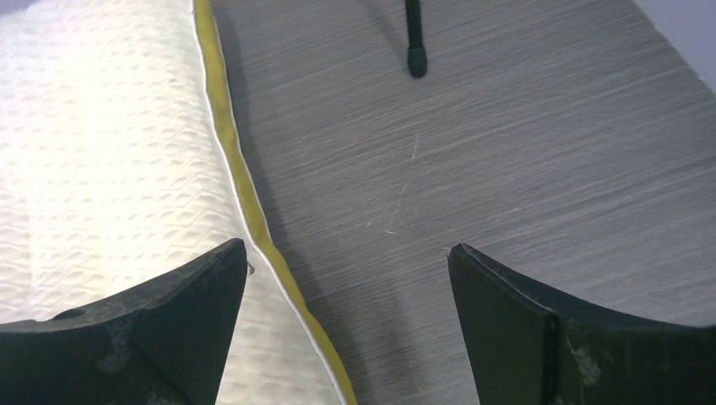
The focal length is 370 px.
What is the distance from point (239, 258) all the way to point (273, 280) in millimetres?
83

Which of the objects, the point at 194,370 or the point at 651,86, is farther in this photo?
the point at 651,86

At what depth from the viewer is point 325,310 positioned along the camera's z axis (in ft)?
0.906

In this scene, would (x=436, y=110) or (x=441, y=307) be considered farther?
(x=436, y=110)

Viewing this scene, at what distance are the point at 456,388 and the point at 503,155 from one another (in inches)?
7.16

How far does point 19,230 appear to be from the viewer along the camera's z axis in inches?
10.25

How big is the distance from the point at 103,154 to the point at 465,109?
11.61 inches

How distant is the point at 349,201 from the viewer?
0.307 metres

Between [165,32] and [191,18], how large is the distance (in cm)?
2.8

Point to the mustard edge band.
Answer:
(245, 194)

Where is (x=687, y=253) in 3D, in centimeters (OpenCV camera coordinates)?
(23.0, 3.2, 24.9)

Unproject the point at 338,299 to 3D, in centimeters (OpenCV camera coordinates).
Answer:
(-1.2, 7.0, 27.7)

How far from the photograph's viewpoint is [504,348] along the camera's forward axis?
9.6cm

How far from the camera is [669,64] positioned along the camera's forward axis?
0.305 metres

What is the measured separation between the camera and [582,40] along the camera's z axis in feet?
1.077

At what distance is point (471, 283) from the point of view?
0.122 metres

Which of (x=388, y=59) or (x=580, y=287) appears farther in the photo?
(x=388, y=59)

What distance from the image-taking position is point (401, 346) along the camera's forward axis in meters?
0.258
